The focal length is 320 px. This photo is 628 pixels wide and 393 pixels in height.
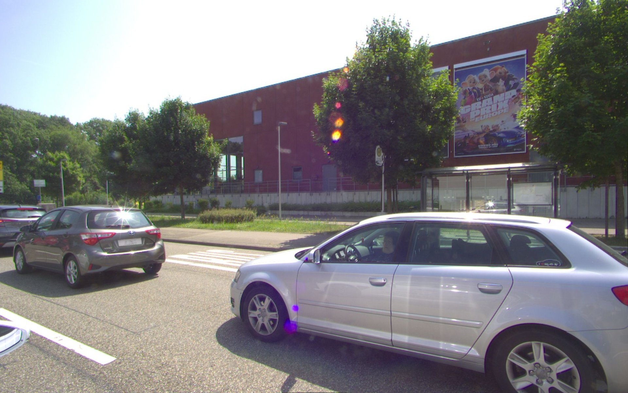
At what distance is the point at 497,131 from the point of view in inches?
854

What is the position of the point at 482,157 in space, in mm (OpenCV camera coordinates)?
(11638, -3005, 22220)

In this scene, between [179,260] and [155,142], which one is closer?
[179,260]

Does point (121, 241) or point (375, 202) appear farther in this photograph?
point (375, 202)

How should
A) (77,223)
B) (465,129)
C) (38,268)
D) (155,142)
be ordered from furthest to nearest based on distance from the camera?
(465,129) → (155,142) → (38,268) → (77,223)

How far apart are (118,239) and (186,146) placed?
1614cm

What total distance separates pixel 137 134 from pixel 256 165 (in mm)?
11384

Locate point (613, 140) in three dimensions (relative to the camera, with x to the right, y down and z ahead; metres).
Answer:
(8.35, -1.65, 8.97)

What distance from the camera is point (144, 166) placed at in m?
20.7

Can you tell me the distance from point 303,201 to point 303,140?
578 centimetres

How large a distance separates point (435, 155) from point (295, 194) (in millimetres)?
16947

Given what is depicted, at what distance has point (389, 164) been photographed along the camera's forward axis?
13.1 meters

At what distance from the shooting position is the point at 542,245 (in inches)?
98.3

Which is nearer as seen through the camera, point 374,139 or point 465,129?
point 374,139

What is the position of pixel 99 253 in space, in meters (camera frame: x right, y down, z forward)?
(-3.90, 0.90, 5.82)

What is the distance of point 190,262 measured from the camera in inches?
337

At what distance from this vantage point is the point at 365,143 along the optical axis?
39.7 feet

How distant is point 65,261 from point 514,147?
2388cm

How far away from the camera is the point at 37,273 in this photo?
7092mm

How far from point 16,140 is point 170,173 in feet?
228

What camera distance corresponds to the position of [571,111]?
378 inches

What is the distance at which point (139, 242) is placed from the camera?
6559mm

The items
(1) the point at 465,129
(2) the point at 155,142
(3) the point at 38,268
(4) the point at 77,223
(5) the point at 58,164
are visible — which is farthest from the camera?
(5) the point at 58,164
